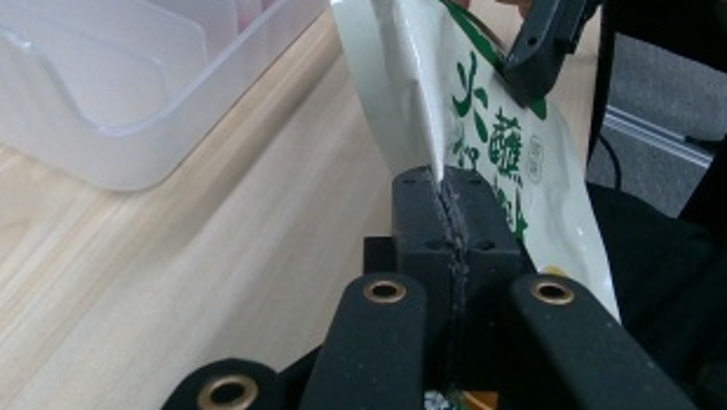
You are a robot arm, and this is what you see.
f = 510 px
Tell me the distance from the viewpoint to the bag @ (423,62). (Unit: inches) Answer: Around 4.5 inches.
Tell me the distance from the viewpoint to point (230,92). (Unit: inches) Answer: Around 10.3 inches.
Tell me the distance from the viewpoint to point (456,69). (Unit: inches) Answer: Around 5.3 inches.
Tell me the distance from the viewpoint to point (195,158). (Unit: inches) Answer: Around 10.1 inches.
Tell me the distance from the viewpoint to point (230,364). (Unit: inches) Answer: Around 2.5 inches.
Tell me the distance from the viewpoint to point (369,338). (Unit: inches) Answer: Around 2.5 inches.
